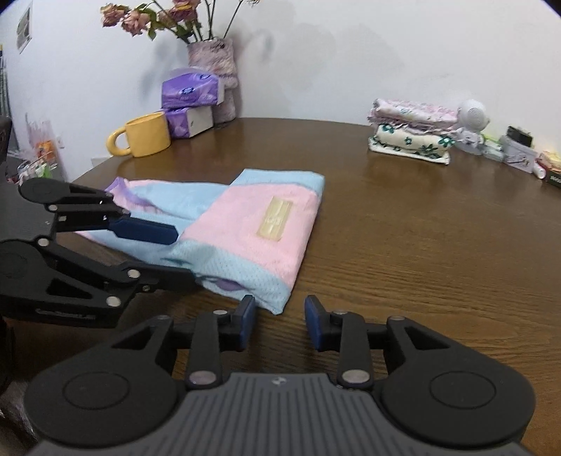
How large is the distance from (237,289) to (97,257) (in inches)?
6.80

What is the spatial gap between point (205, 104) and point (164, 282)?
19.38 inches

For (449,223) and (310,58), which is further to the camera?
(310,58)

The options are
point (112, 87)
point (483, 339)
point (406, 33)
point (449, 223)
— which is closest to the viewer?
point (483, 339)

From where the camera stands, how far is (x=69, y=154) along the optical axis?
1.152 m

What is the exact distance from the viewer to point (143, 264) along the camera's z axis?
154 mm

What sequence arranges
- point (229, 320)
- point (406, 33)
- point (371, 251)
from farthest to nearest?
point (406, 33), point (371, 251), point (229, 320)

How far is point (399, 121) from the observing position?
1.333 feet

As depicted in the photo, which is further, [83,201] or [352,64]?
[352,64]

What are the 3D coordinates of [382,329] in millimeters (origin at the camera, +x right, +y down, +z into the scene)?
(39, 35, 90)

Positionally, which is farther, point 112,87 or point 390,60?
point 112,87

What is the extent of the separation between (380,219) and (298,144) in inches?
10.67

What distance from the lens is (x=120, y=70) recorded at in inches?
29.18

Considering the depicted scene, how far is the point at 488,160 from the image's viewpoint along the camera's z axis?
0.458 m

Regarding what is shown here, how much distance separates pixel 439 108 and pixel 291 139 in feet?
1.034

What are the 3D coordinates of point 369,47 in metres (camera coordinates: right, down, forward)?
(0.222, -0.473, 0.497)

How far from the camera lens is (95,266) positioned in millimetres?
123

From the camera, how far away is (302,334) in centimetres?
16.5

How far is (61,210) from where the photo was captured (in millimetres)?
135

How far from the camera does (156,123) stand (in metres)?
0.465

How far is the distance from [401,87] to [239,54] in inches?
17.87

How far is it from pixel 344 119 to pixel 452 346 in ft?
2.239

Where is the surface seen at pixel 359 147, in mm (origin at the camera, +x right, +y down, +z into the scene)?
(148, -169, 459)
